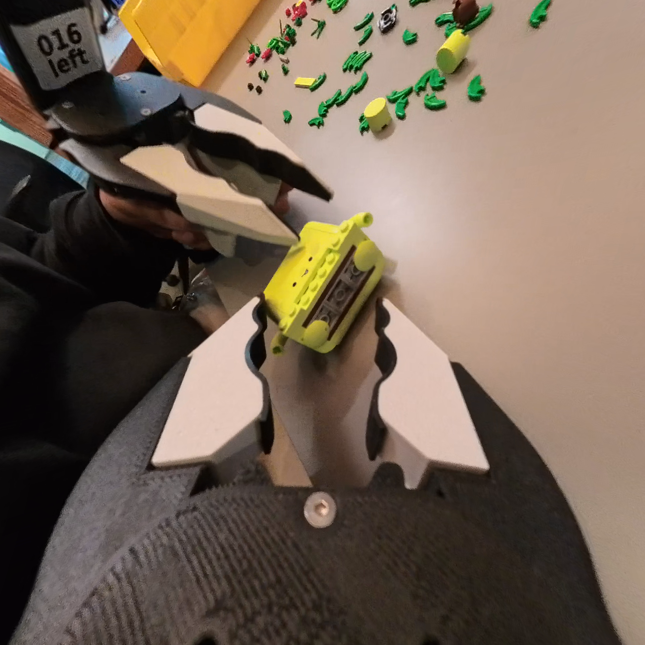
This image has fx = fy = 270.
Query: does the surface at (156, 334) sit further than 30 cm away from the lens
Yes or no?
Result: no
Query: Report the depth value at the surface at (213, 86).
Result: 41.4 cm
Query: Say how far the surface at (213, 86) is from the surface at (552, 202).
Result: 50.1 cm
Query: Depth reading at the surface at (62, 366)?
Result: 18.5 cm
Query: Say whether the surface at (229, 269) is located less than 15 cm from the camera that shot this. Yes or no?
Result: no
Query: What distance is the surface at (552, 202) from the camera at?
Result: 12.7 cm
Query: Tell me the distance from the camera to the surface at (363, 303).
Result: 15.3 cm
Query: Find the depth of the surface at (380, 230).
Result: 17.3 cm
